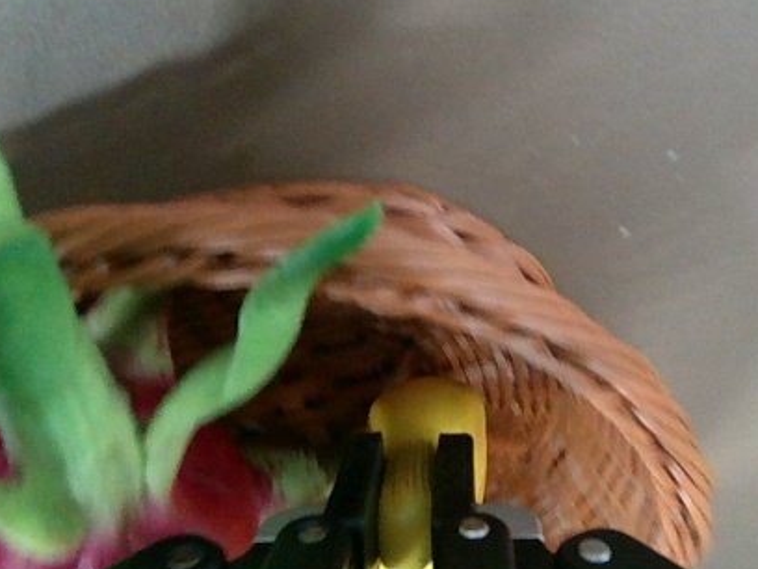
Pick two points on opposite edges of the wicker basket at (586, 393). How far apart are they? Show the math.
Actual size ~ 15.4 cm
Opposite edges: (72, 208), (697, 447)
Apparent size = sqrt((697 - 72)**2 + (447 - 208)**2) = 669 px
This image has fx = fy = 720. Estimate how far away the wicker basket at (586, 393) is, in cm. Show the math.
Distance from the camera = focal length * actual size / apparent size = 720 * 15.4 / 669 = 16.6 cm
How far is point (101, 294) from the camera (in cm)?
16.1
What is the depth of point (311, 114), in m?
0.195
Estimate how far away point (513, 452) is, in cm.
25.6
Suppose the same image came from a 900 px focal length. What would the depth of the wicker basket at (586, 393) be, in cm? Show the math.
Distance from the camera = focal length * actual size / apparent size = 900 * 15.4 / 669 = 20.7 cm
